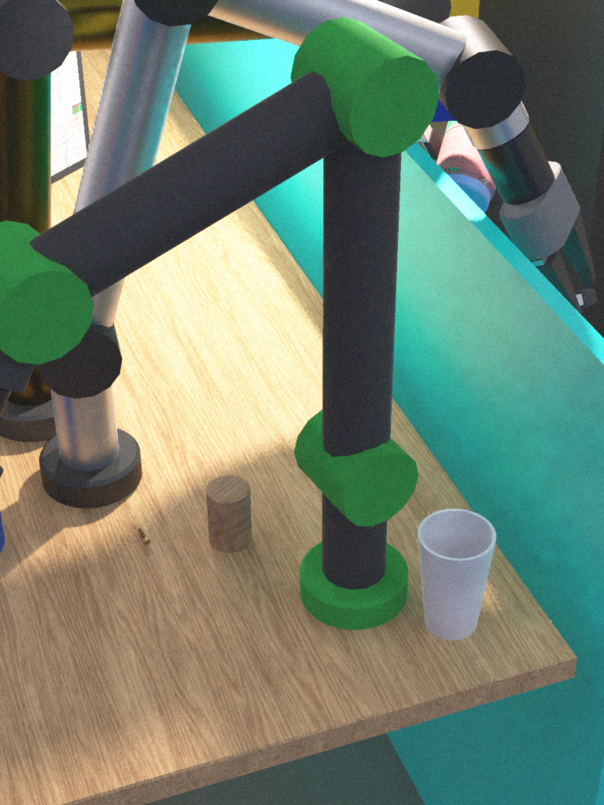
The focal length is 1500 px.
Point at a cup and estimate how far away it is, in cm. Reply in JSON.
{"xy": [454, 577], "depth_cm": 133.1}
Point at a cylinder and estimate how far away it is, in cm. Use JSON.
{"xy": [229, 513], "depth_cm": 145.7}
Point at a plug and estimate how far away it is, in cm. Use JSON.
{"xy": [586, 297], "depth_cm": 158.6}
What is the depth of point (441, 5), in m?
1.513
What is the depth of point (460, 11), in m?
3.896
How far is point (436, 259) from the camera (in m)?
1.593
